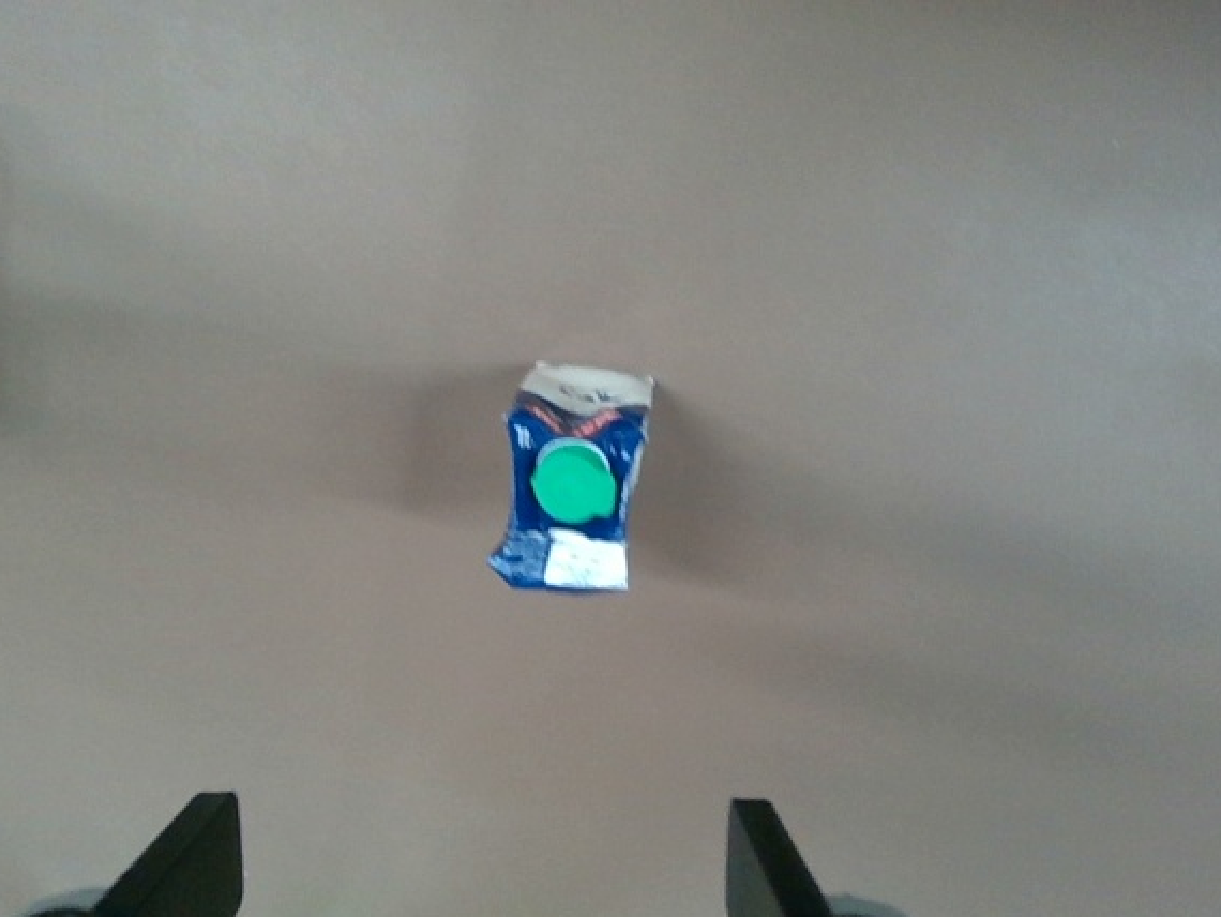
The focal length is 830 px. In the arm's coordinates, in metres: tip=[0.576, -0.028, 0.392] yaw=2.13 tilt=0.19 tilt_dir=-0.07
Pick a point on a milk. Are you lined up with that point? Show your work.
Milk: pixel (575, 504)
Where the gripper would land: (567, 535)
Error right in the picture ≈ 0.004 m
Error up in the picture ≈ 0.015 m
Picture right, in the arm's axes = (cos(yaw), sin(yaw)) = (cos(2.13), sin(2.13)) = (-0.531, 0.848)
Picture up, in the arm's axes = (-sin(yaw), cos(yaw)) = (-0.848, -0.531)
Move = error right * picture right + error up * picture up = 0.004 * (-0.531, 0.848) + 0.015 * (-0.848, -0.531) = (-0.015, -0.005) m
Goal = tip + move = (0.576, -0.028) + (-0.015, -0.005) = (0.561, -0.033) m
Distance to move = sqrt((-0.015)^2 + (-0.005)^2) = 0.016 m
Lined up (within 0.02 m)? 0.016 < 0.02, so yes
